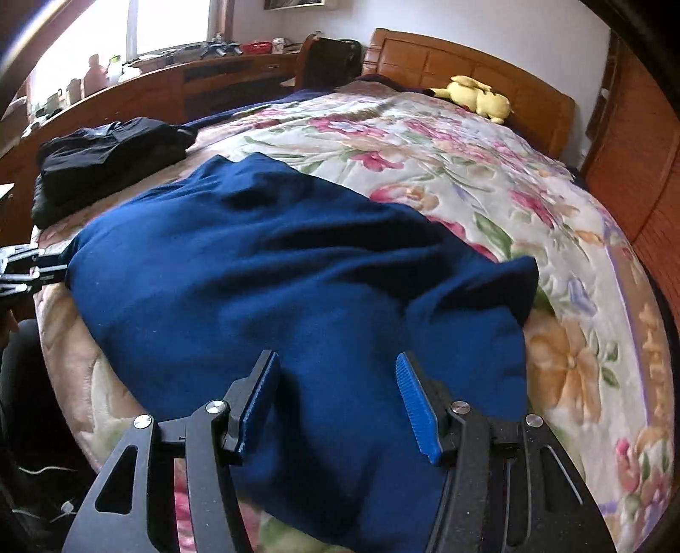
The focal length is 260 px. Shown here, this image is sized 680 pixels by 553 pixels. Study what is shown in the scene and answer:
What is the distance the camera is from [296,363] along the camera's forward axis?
5.12 inches

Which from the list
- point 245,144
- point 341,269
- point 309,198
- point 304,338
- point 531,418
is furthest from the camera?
point 245,144

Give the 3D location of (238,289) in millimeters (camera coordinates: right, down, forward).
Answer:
(-62, 1, 156)

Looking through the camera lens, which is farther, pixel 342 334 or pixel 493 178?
pixel 493 178

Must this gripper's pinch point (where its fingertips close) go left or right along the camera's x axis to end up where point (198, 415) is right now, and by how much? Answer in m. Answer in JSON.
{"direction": "left", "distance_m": 0.044}

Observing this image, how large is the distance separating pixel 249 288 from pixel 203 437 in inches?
4.35

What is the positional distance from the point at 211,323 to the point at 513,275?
0.225 metres

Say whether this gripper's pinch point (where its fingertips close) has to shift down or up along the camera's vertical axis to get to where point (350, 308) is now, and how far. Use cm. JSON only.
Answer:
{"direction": "up", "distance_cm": 2.5}

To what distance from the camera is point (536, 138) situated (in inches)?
42.79

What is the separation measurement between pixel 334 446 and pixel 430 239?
0.174m

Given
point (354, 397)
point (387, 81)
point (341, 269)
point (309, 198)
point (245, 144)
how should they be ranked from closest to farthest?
1. point (354, 397)
2. point (341, 269)
3. point (309, 198)
4. point (245, 144)
5. point (387, 81)

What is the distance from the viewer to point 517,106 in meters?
1.040

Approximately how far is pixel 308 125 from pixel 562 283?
665mm

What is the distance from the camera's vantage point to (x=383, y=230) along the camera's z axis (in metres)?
0.204

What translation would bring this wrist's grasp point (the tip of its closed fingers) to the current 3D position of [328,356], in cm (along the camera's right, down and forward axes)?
(-0.6, -0.1, 0.3)

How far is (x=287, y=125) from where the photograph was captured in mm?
582

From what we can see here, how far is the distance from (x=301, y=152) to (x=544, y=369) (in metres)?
0.523

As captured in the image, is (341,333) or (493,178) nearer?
(341,333)

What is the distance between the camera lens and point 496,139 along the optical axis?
35.78 inches

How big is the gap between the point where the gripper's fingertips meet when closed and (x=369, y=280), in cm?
6.3

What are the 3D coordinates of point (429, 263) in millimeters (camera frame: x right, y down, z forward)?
(69, -19, 189)

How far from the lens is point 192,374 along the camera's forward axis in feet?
0.390

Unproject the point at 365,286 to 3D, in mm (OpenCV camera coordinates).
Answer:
(18, -1, 170)

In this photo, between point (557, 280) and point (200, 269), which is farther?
point (557, 280)

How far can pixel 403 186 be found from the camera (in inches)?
16.08

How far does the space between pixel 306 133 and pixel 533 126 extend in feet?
5.056

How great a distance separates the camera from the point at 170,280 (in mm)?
149
